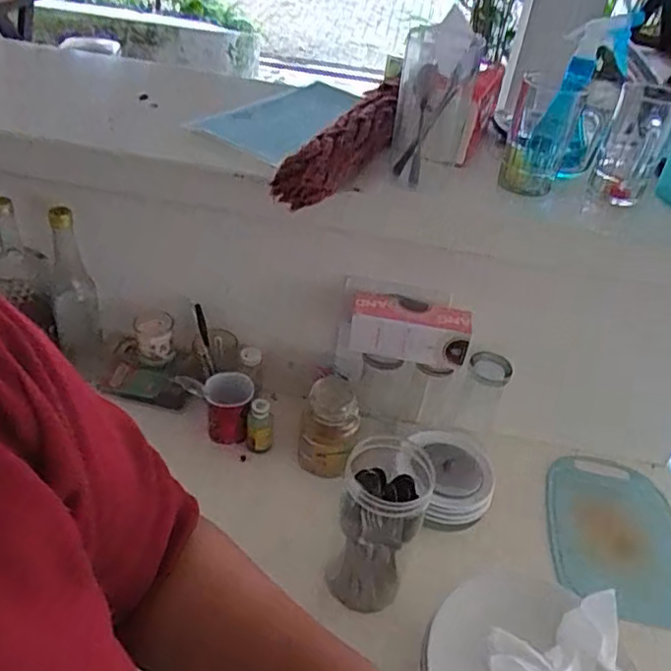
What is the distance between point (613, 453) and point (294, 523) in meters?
0.496

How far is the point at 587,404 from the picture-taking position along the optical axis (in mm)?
885

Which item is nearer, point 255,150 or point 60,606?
point 60,606

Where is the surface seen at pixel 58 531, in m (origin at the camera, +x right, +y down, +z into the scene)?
(-0.108, 0.077, 0.237)

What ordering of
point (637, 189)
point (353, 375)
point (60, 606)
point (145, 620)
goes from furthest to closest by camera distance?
1. point (353, 375)
2. point (637, 189)
3. point (145, 620)
4. point (60, 606)

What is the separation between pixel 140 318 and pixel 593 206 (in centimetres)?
63.3

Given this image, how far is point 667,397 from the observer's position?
0.849m

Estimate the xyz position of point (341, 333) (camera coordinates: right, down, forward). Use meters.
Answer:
(0.009, -0.003, 0.815)

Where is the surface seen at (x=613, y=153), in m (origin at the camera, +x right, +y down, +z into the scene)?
(0.353, -0.231, 0.768)

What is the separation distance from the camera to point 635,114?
725mm

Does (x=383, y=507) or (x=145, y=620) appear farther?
(x=383, y=507)

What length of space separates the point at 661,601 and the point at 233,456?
1.872 ft

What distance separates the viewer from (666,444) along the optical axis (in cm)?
89.1

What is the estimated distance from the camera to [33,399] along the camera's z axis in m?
0.247

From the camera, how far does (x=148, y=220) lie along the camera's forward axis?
0.776m

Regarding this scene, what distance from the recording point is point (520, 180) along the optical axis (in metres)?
0.729

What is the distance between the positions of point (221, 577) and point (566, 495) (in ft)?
2.036

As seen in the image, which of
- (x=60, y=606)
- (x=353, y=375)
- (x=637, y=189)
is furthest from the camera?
(x=353, y=375)

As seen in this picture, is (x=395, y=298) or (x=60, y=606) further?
(x=395, y=298)

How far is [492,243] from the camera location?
709 millimetres

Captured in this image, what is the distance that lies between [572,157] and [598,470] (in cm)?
45.1

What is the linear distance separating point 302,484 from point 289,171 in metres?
0.422

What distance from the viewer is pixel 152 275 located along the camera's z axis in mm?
826
